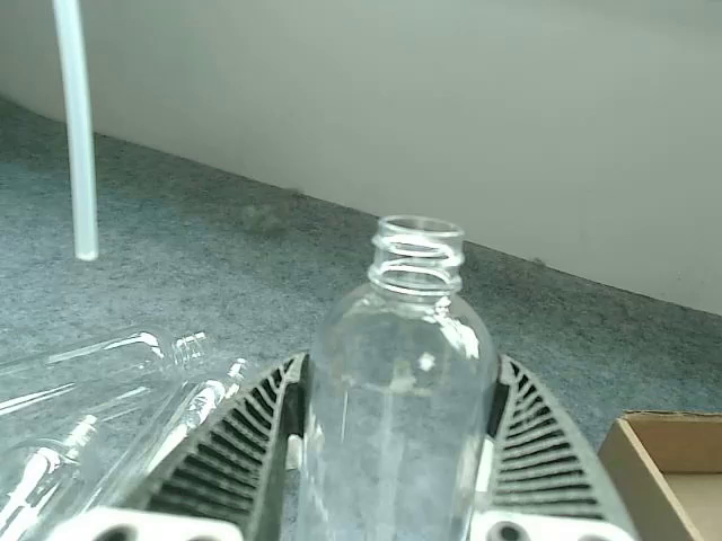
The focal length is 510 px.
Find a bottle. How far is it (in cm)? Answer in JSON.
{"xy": [404, 365], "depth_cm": 10.0}
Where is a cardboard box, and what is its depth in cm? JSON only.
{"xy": [678, 444], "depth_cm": 26.3}
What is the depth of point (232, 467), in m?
0.087
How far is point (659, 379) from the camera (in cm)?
34.4
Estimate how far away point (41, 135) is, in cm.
55.1
